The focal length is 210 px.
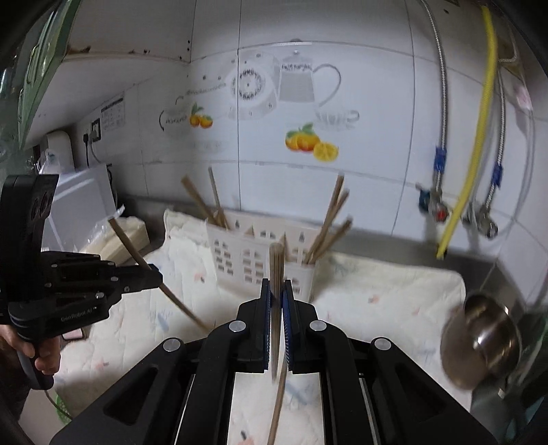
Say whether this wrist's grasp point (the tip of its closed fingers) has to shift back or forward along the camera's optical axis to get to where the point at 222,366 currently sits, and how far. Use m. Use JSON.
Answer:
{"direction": "back", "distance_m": 0.077}

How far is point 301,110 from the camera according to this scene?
0.33m

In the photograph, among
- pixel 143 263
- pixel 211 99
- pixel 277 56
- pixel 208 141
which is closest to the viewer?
pixel 143 263

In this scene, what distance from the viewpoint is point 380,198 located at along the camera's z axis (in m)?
0.36

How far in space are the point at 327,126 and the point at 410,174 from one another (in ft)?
0.57

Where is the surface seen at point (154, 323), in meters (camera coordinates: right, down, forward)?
(-0.215, 0.166, 0.315)

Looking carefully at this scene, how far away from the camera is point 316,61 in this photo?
0.27m

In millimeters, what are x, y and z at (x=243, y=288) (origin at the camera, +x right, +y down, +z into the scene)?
(-55, 103, 380)

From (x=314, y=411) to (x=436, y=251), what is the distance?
0.37 metres

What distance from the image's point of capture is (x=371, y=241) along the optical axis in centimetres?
37.8

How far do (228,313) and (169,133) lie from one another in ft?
1.45

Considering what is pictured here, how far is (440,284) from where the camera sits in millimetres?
335

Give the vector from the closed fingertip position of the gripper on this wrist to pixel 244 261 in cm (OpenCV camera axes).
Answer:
(-4.8, 1.0, 21.3)

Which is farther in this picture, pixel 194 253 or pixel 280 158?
pixel 194 253

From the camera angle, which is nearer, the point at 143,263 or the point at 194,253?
the point at 143,263

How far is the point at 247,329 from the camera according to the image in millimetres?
74

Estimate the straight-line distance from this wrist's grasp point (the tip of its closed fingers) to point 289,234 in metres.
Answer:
0.23

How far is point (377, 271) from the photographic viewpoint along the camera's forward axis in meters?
0.39

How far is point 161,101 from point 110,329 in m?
0.53

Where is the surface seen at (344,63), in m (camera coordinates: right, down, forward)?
(0.122, -0.292, 0.260)

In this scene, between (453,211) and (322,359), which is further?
(453,211)

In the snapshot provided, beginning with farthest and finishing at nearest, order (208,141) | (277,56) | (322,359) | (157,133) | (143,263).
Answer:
1. (157,133)
2. (208,141)
3. (277,56)
4. (143,263)
5. (322,359)

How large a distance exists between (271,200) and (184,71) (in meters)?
0.38

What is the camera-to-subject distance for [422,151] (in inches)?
11.27

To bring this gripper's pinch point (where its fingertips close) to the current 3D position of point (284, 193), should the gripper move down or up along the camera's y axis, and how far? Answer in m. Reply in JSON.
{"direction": "up", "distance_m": 0.117}

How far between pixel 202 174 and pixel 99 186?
13.71 inches

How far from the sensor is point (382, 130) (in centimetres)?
29.9
